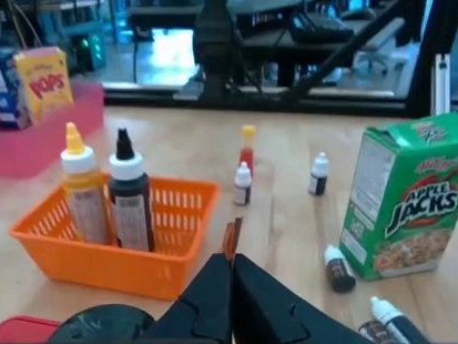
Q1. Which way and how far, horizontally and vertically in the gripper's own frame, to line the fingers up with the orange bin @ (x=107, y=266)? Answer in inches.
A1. left: 3.0, down: 3.4

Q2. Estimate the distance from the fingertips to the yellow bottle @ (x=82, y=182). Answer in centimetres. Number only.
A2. 22.7

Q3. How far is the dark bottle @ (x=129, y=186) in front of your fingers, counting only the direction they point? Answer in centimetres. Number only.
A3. 18.4

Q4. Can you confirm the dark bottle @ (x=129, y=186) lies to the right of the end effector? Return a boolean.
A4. false

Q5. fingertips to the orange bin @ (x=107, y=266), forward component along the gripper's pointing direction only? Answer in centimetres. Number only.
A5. 14.7

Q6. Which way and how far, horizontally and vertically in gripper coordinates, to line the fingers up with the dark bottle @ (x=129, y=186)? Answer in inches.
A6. left: 2.5, down: 1.3

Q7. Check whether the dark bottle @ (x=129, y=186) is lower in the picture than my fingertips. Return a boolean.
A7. false

